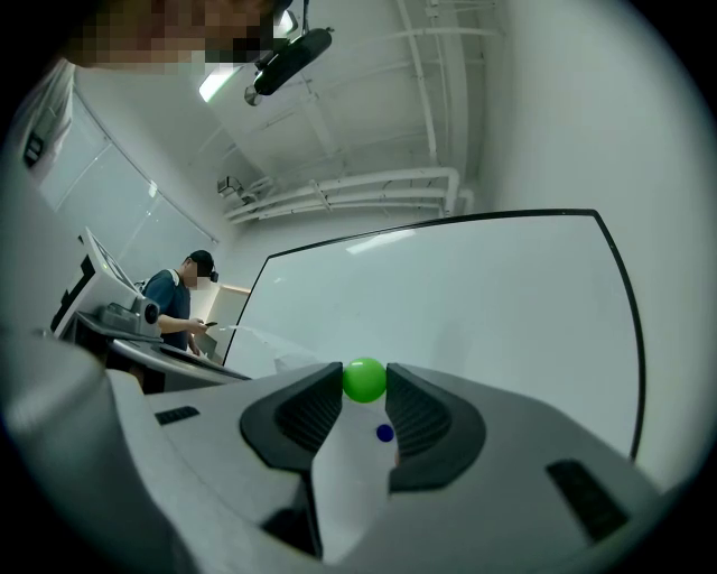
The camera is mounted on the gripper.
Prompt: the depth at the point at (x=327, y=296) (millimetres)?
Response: Approx. 439 millimetres.

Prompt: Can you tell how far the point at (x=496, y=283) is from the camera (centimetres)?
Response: Approx. 24.8 centimetres.

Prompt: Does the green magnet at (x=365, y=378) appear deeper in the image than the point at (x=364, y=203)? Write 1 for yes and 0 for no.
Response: 0

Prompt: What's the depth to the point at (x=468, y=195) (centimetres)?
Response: Approx. 123.9 centimetres.

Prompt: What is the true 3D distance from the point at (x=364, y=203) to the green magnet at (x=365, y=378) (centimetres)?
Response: Approx. 193.3 centimetres.

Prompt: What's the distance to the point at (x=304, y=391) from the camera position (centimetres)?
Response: Approx. 6.8 centimetres.

